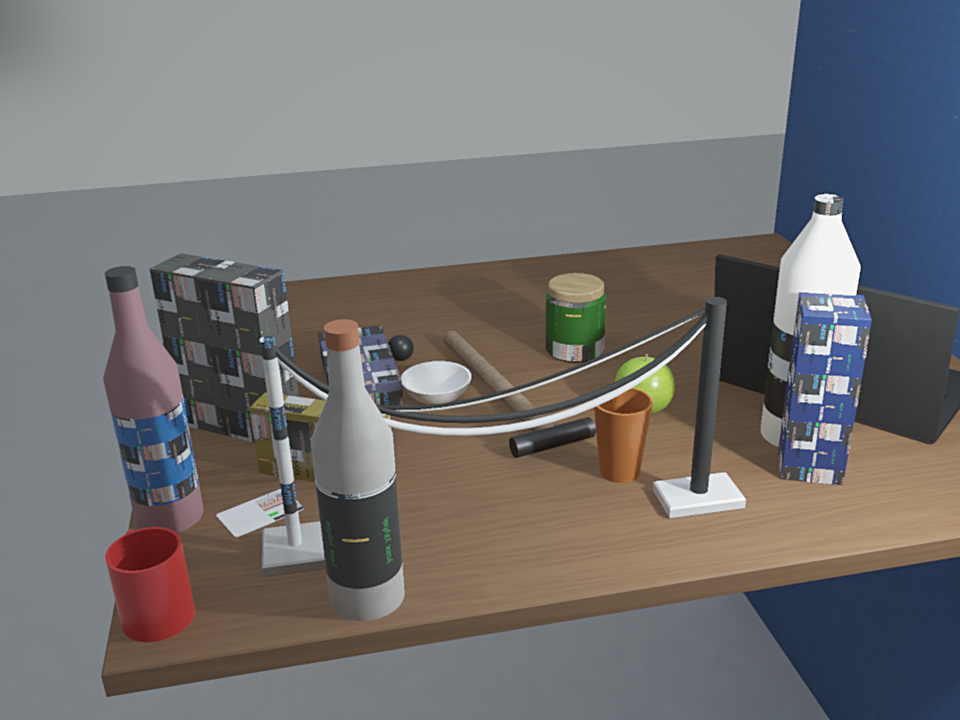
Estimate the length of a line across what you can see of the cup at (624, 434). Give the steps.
Real size: about 5.7 cm
Edge pixels: (596, 429), (645, 439)
Apparent size = sqrt((645 - 596)^2 + (439 - 429)^2) = 50 px
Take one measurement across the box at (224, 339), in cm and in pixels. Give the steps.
Real size: about 23.5 cm
Edge pixels: (215, 259), (237, 438)
Apparent size = sqrt((237 - 215)^2 + (438 - 259)^2) = 180 px
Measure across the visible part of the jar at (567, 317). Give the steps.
Real size: about 8.4 cm
Edge pixels: (546, 317), (604, 318)
Apparent size = sqrt((604 - 546)^2 + (318 - 317)^2) = 58 px
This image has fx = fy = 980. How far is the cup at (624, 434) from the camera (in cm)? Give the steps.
Distance = focal length * real size / apparent size = 980 * 5.7 / 50 = 111.7 cm
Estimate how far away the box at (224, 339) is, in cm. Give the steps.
Distance = focal length * real size / apparent size = 980 * 23.5 / 180 = 127.9 cm
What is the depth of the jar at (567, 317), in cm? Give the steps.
Distance = focal length * real size / apparent size = 980 * 8.4 / 58 = 141.9 cm
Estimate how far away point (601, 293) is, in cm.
141.8
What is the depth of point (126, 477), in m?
1.078
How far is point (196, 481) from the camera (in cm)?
111.0
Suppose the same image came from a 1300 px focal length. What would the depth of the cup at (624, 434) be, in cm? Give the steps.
Distance = focal length * real size / apparent size = 1300 * 5.7 / 50 = 148.2 cm
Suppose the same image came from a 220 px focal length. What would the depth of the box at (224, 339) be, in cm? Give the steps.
Distance = focal length * real size / apparent size = 220 * 23.5 / 180 = 28.7 cm
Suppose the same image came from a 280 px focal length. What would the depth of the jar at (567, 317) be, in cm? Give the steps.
Distance = focal length * real size / apparent size = 280 * 8.4 / 58 = 40.6 cm
